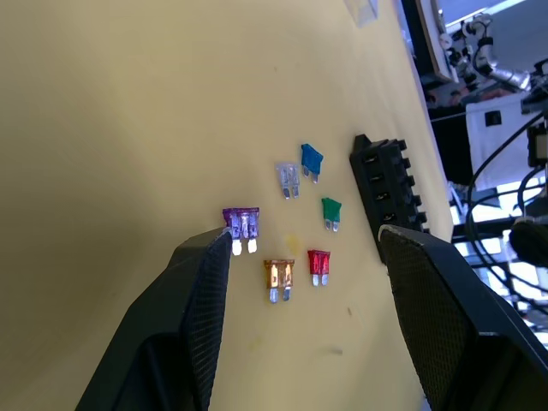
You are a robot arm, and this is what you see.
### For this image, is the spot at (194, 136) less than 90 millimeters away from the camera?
No

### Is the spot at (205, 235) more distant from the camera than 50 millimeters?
Yes

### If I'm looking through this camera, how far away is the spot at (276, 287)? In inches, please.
5.7 inches

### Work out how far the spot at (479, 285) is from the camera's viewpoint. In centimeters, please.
6.4 centimeters

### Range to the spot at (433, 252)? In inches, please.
2.8 inches

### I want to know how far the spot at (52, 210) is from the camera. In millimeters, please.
80 millimeters

